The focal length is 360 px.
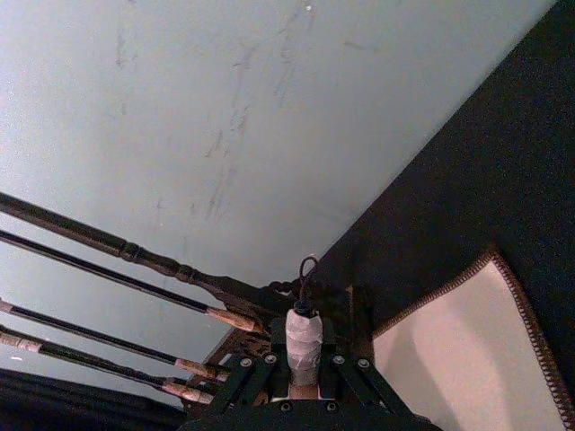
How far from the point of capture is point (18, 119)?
0.371 meters

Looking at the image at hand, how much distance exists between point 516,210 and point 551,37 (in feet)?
0.411

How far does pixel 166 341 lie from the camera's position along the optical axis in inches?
28.55

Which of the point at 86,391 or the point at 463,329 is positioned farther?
the point at 86,391

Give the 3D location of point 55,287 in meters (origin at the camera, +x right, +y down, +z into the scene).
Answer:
(-0.404, 0.127, 0.615)

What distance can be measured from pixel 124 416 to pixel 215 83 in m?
0.983

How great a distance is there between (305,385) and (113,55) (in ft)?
1.035

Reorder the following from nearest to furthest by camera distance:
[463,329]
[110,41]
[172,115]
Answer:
[463,329], [110,41], [172,115]

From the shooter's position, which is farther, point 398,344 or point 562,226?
point 398,344

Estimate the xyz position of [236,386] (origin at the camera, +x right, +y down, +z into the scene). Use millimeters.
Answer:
(-17, 59, 121)

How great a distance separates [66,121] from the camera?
14.43 inches

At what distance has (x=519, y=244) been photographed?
0.199m

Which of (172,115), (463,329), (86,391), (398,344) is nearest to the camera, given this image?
(463,329)

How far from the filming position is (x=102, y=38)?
0.991 feet

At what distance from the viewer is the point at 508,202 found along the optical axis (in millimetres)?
217

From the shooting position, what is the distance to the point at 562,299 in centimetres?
16.7

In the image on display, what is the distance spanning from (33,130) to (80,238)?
225 mm

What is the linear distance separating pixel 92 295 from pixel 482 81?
2.147ft

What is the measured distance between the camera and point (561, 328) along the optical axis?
16.2 centimetres

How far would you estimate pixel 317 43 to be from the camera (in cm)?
28.8

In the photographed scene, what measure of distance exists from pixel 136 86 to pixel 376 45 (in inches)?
8.68

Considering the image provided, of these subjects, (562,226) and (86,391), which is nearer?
(562,226)

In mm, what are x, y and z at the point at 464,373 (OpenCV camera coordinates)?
(101, 89, 198)
